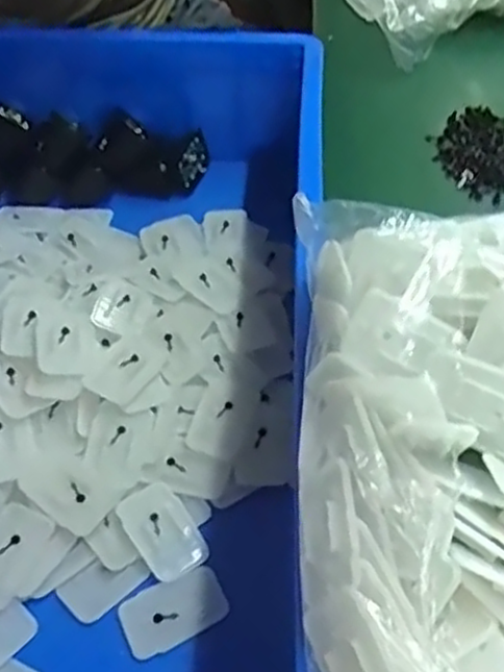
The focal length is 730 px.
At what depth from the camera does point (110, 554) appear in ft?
1.707

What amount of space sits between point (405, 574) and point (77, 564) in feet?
0.859

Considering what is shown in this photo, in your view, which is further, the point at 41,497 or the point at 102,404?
the point at 102,404

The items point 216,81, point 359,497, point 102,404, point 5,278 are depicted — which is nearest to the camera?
point 359,497

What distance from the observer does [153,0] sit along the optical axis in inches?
32.96

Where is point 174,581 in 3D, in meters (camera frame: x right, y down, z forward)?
(-0.054, 0.173, 0.512)

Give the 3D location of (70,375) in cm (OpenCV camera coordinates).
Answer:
(-14.1, 3.1, 57.5)

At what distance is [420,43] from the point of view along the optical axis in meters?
0.665

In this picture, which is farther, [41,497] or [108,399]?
[108,399]

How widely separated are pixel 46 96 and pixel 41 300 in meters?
0.251

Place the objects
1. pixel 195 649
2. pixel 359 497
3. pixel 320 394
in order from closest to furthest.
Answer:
pixel 359 497 → pixel 320 394 → pixel 195 649

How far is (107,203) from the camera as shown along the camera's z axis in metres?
0.765

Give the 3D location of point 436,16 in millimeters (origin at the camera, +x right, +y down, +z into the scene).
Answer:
(166, -286, 654)

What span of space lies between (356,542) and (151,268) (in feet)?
1.298

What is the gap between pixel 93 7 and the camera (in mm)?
791

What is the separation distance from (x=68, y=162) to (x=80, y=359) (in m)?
0.258

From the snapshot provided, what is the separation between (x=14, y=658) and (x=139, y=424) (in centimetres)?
18.1

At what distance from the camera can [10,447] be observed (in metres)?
0.546

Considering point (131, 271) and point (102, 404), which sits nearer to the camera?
point (102, 404)

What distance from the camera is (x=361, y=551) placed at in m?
0.340

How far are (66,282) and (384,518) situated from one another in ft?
1.323

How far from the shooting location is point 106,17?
807 mm

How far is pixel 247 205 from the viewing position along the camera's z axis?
2.468 ft
